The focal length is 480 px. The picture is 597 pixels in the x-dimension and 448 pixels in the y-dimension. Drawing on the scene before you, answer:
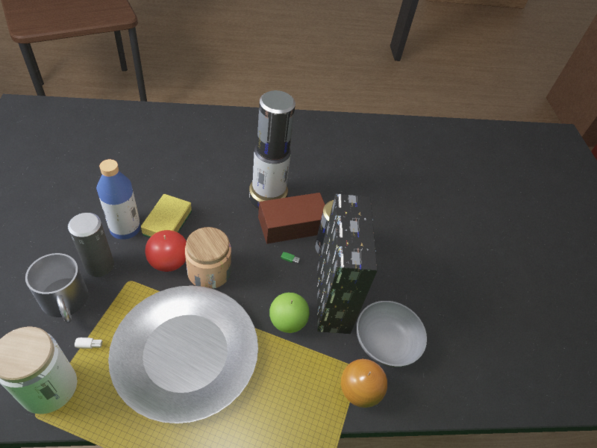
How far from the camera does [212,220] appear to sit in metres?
1.034

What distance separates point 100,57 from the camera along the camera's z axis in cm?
241.7

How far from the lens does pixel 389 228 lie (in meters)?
1.074

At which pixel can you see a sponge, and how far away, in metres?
[166, 216], 0.990 metres

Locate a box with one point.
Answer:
[345, 263]

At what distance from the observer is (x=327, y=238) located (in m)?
0.869

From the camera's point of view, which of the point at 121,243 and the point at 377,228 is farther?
the point at 377,228

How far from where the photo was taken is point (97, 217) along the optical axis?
0.841 meters

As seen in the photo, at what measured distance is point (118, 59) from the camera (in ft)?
7.944

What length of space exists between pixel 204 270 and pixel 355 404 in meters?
0.346

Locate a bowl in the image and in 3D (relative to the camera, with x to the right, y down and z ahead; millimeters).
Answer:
(391, 334), at (174, 206, 906)

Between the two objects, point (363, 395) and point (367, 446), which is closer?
point (363, 395)

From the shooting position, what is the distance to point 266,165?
96.7cm

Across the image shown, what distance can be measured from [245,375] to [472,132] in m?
0.914

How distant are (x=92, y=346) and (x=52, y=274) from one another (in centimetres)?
16.3

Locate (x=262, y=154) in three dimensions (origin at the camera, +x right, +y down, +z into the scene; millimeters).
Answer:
(-71, -136, 957)

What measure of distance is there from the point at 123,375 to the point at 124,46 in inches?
84.57

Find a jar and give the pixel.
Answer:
(208, 257)

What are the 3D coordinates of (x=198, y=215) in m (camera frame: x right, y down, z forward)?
(-0.214, -0.018, 1.039)

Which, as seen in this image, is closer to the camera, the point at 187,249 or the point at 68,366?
the point at 68,366

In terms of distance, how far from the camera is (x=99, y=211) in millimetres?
1016
